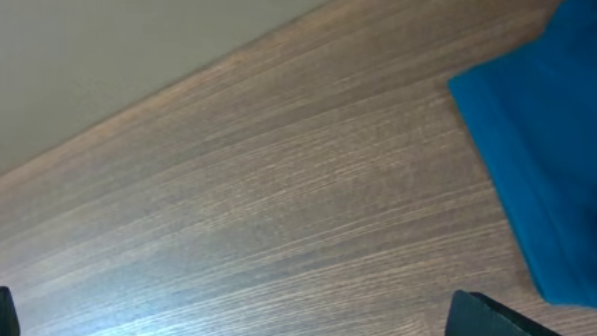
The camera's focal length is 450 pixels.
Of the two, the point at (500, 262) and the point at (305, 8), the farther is the point at (305, 8).
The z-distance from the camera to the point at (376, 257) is 32.4 centimetres.
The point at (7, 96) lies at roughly 41.1 centimetres from the camera.
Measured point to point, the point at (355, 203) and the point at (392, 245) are 4.1 centimetres apart.
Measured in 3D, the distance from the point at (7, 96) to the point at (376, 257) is 37.7 centimetres.
